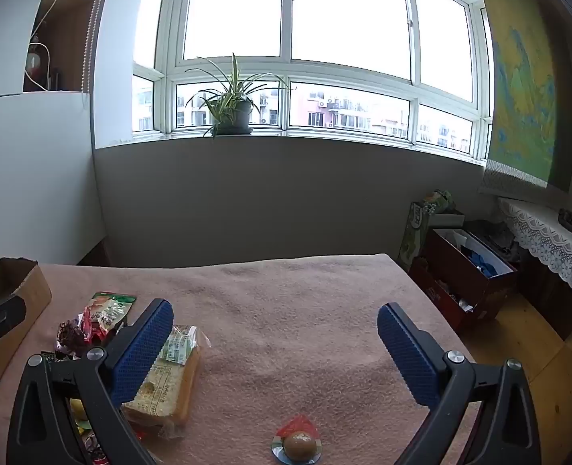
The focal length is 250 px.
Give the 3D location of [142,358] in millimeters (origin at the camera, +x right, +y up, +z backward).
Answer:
(-52, -46, -70)

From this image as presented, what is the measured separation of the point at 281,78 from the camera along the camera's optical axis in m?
1.248

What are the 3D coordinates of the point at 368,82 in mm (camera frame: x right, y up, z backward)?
(537, 946, -1296)

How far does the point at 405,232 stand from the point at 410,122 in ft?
3.369

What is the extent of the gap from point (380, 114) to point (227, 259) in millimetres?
1349

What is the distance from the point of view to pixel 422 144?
1484 millimetres

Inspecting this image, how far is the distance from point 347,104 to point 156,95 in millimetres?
1173

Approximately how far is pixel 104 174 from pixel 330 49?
1423 millimetres

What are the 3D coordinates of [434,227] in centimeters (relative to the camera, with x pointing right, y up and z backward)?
(50.3, 1.7, -73.1)

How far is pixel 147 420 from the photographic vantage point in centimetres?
13.4

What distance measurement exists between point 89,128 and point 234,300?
30.26 inches

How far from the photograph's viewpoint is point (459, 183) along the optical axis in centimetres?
80.8

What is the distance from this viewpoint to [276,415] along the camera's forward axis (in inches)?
6.86

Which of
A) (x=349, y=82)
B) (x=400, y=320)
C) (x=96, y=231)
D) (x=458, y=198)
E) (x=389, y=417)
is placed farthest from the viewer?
(x=349, y=82)

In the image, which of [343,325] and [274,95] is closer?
[343,325]

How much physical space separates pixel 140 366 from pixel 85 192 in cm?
82.1

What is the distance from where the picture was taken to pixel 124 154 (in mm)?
640

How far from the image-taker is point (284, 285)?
346 millimetres

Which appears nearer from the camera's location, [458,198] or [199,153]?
[199,153]

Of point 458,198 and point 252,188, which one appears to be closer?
point 252,188

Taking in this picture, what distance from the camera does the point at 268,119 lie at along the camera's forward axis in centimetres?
137.3

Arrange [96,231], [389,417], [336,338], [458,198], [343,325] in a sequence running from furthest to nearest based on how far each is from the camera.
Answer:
1. [458,198]
2. [96,231]
3. [343,325]
4. [336,338]
5. [389,417]

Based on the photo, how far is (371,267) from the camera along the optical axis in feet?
1.310
